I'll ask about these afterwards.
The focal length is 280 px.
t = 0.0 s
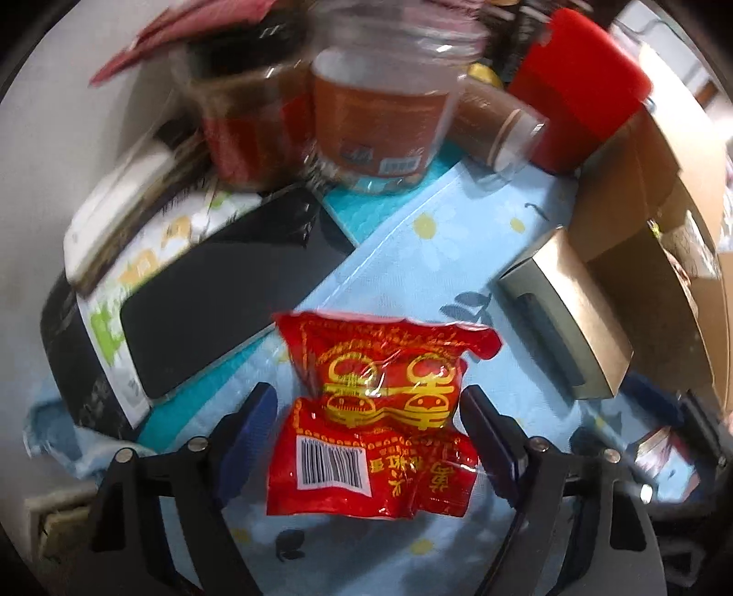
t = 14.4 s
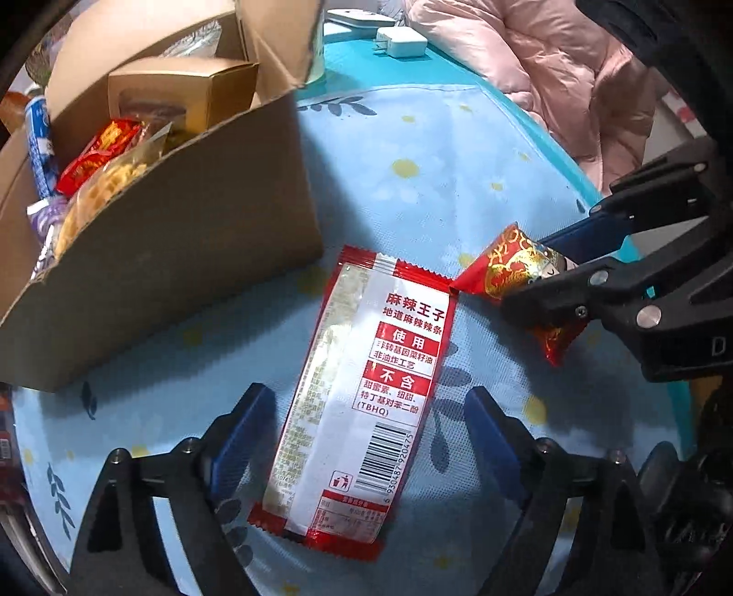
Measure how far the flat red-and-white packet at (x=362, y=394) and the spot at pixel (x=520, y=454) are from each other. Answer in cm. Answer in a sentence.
A string stretched from the flat red-and-white packet at (x=362, y=394) to the spot at pixel (x=520, y=454) would measure 6.5 centimetres.

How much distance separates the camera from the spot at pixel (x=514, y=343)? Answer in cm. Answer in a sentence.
The spot at pixel (x=514, y=343) lies at roughly 12.0 centimetres from the camera.

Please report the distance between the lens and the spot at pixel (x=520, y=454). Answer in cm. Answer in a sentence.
The camera sees the spot at pixel (x=520, y=454) at a depth of 6.5 centimetres.

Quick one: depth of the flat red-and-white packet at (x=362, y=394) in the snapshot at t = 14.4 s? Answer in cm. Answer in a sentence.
The photo places the flat red-and-white packet at (x=362, y=394) in the snapshot at t = 14.4 s at a depth of 10.8 centimetres.

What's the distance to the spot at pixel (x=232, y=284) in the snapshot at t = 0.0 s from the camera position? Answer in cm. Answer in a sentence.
Relative to the camera, the spot at pixel (x=232, y=284) in the snapshot at t = 0.0 s sits at a depth of 14.4 centimetres.

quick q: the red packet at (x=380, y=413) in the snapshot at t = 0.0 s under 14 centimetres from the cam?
Yes.

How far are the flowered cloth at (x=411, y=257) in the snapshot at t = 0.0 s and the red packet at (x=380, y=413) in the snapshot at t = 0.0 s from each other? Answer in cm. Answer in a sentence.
In the real scene, the flowered cloth at (x=411, y=257) in the snapshot at t = 0.0 s and the red packet at (x=380, y=413) in the snapshot at t = 0.0 s are separated by 9.0 centimetres, point to point.

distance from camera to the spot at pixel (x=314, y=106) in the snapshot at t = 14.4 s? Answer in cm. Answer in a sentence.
Measured from the camera, the spot at pixel (x=314, y=106) in the snapshot at t = 14.4 s is 16.5 centimetres away.

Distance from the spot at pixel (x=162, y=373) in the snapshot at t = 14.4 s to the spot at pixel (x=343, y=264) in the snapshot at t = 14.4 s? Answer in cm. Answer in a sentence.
As the crow flies, the spot at pixel (x=343, y=264) in the snapshot at t = 14.4 s to the spot at pixel (x=162, y=373) in the snapshot at t = 14.4 s is 10.5 centimetres.

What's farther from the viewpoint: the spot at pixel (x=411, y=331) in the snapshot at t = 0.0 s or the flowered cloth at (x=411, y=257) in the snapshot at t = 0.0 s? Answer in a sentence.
Comparing the flowered cloth at (x=411, y=257) in the snapshot at t = 0.0 s and the spot at pixel (x=411, y=331) in the snapshot at t = 0.0 s, the more distant object is the flowered cloth at (x=411, y=257) in the snapshot at t = 0.0 s.

